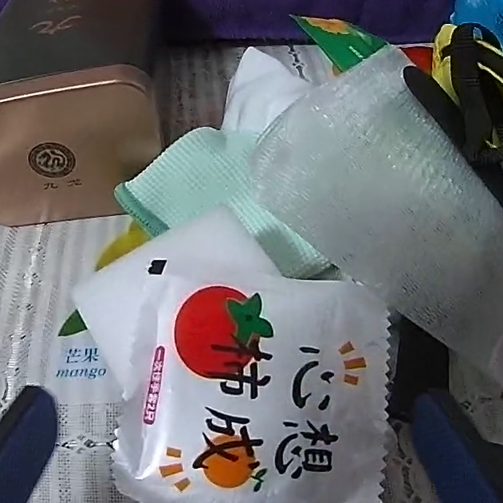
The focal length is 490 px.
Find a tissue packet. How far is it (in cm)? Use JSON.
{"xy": [253, 423], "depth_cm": 10.5}
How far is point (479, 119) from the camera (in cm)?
14.2
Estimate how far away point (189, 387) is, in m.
0.107
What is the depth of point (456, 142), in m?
0.145
